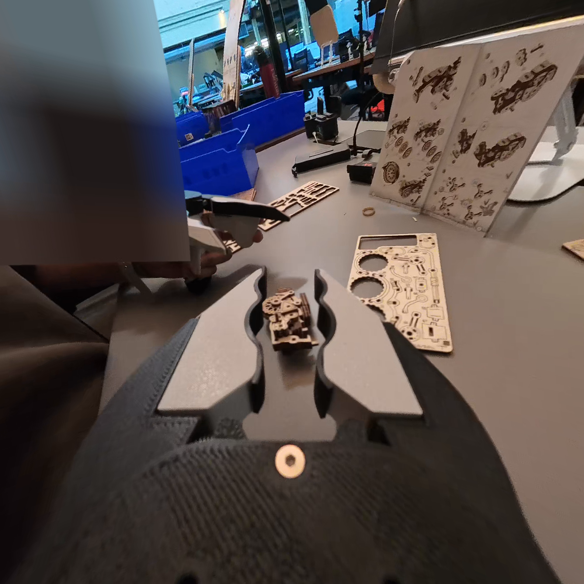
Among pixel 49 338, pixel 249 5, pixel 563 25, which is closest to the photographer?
pixel 563 25

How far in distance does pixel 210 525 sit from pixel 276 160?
2.620 ft

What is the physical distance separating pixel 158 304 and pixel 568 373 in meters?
0.420

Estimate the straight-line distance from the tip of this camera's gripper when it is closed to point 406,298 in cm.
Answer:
13.9

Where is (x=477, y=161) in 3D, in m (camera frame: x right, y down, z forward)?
(0.199, -0.141, 0.263)

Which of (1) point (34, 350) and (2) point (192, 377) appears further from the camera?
(1) point (34, 350)

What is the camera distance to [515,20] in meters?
0.226

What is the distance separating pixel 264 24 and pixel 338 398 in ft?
6.385

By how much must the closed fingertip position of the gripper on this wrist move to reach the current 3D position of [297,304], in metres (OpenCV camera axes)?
(0.005, 0.027, 0.095)

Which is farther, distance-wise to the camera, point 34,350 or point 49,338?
point 49,338

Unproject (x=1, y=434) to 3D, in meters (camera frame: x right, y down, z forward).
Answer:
(-0.214, 0.105, 0.180)

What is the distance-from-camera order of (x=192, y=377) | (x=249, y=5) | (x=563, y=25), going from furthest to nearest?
(x=249, y=5) > (x=563, y=25) > (x=192, y=377)

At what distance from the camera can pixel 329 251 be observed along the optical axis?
12.90 inches

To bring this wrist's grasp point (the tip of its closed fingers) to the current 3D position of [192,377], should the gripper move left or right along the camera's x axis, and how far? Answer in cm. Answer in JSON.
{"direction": "left", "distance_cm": 2.9}

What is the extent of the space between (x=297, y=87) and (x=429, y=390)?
370.0 centimetres

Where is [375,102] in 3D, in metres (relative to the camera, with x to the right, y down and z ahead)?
(0.807, -1.828, 2.370)

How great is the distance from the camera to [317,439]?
0.173m

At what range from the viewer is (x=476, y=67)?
247 millimetres

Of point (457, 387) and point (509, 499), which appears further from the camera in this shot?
point (457, 387)

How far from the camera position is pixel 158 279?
402 millimetres

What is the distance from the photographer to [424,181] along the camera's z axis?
315mm

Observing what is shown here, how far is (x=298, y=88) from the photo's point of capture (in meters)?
2.866

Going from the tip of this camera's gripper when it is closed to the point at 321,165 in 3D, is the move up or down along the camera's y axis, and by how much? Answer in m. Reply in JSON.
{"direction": "up", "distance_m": 0.281}

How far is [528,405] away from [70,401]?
377 mm

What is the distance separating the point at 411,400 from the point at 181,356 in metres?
0.069

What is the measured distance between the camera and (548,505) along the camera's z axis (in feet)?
0.407

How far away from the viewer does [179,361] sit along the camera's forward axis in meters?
0.076
